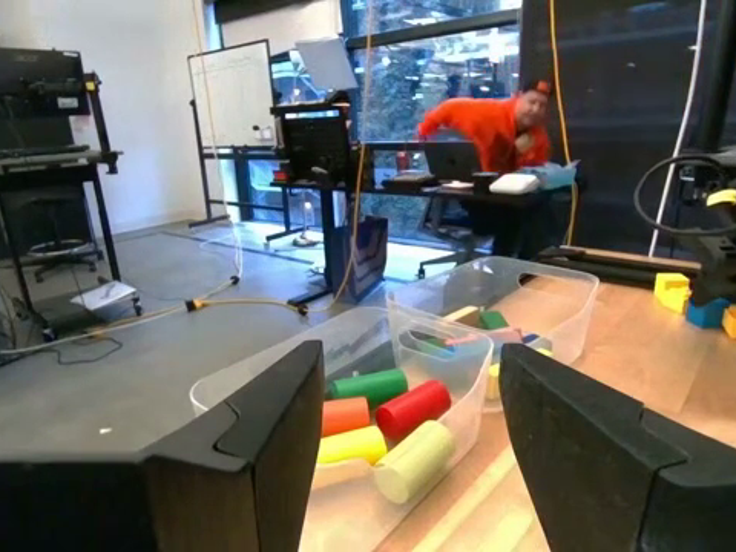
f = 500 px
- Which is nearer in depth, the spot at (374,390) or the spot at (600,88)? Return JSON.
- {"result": "spot at (374,390)"}
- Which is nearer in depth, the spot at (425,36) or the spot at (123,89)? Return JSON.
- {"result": "spot at (425,36)"}
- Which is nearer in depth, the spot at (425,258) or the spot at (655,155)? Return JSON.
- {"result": "spot at (655,155)"}
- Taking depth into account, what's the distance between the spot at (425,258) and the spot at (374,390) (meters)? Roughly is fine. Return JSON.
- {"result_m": 3.2}
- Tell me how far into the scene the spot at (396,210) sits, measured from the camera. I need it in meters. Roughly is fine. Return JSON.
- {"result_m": 3.6}
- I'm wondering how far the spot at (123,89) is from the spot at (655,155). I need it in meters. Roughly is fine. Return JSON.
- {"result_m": 4.1}
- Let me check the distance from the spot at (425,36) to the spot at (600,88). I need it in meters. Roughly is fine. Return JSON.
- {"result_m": 1.2}
